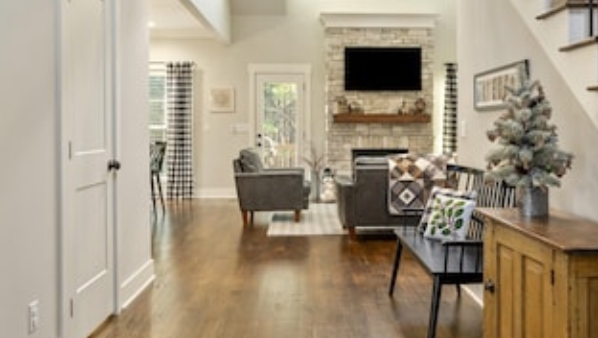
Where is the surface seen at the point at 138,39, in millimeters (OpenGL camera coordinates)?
(-1104, 902, -4540)

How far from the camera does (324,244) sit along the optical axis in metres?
6.38

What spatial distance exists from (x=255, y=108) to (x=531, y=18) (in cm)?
799

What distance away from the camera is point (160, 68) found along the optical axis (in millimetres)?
10494

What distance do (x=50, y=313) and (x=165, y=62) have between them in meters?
7.77

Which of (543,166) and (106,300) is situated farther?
(106,300)

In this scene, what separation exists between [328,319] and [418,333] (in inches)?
21.9

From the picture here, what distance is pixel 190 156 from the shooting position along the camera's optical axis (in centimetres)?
1050

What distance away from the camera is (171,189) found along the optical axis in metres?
10.4

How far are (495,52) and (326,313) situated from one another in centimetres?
186

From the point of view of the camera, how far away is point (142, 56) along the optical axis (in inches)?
183

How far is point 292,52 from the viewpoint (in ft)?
35.1

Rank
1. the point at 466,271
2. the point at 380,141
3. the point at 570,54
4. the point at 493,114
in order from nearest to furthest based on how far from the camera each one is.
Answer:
the point at 570,54 → the point at 466,271 → the point at 493,114 → the point at 380,141

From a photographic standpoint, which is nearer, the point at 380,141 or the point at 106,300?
the point at 106,300

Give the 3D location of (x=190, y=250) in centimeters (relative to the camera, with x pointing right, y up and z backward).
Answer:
(-98, -73, -612)

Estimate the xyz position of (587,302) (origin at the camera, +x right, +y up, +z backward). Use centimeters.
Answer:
(88, -40, -200)

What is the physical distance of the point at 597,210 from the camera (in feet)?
8.26

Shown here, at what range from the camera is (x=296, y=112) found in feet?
35.2

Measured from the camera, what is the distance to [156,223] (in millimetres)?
7829

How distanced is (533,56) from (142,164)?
2.80 m

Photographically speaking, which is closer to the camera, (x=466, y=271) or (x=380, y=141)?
(x=466, y=271)

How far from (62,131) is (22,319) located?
2.90 ft

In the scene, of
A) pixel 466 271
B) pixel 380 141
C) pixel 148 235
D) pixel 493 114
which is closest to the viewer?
pixel 466 271
